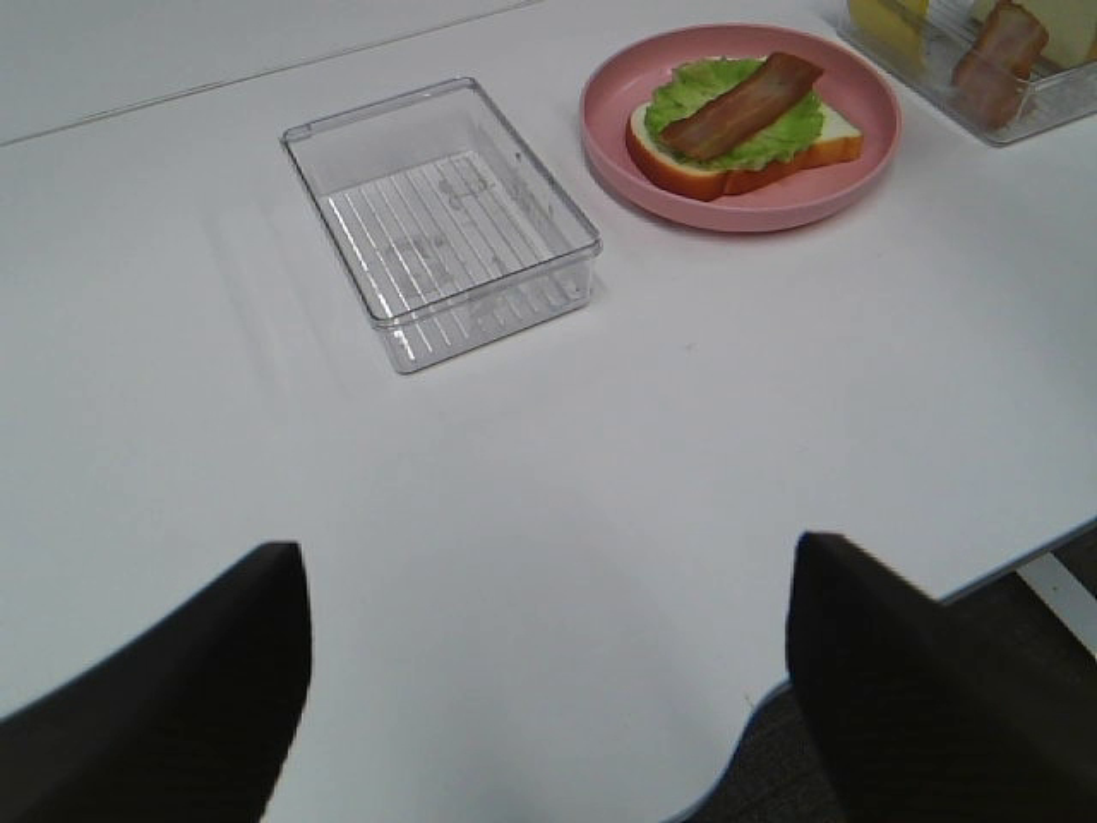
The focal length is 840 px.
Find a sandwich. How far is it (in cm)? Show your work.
Position in the image: (732, 127)
Edges: (630, 154), (819, 96)
Size in the image = √((819 − 630)² + (154 − 96)²) = 198 px
Actual size ≈ 13.2 cm
Distance from the camera = focal length × actual size ÷ size in the image = 840 × 13.2 ÷ 198 = 56.0 cm
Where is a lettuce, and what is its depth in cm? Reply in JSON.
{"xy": [698, 81], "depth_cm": 58.6}
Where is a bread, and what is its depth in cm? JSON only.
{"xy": [840, 141], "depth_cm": 55.0}
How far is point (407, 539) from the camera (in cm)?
40.1
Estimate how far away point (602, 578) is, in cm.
38.4
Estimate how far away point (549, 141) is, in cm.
60.0
